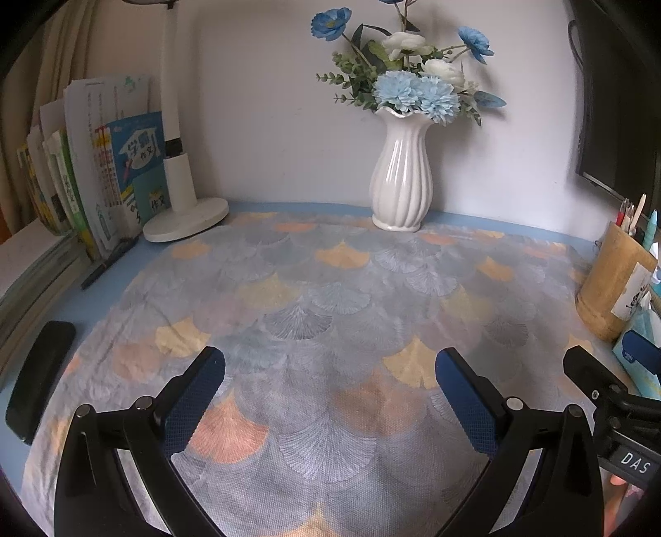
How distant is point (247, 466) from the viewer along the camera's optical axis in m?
0.11

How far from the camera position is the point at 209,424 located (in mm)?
127

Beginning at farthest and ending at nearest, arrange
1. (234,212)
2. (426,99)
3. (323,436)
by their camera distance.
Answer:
(234,212) → (426,99) → (323,436)

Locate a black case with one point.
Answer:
(39, 380)

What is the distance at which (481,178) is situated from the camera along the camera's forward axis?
0.38 meters

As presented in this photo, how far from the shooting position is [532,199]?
15.00 inches

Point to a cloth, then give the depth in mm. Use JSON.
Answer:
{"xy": [314, 314], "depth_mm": 209}

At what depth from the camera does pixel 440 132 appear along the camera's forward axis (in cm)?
34.7

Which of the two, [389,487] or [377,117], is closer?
[389,487]

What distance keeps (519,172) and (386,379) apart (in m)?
0.47

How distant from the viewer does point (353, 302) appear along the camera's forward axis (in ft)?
0.73

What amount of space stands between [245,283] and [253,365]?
9.6 centimetres

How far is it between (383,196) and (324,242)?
0.10m

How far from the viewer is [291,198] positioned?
17.29 inches

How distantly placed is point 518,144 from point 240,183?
53.2cm

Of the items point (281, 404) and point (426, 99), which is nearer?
point (281, 404)

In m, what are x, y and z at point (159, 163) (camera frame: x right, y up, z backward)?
(-0.319, 0.215, -0.370)

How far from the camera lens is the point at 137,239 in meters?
0.34

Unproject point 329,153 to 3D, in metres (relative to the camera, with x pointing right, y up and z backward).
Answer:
(0.003, 0.204, -0.388)
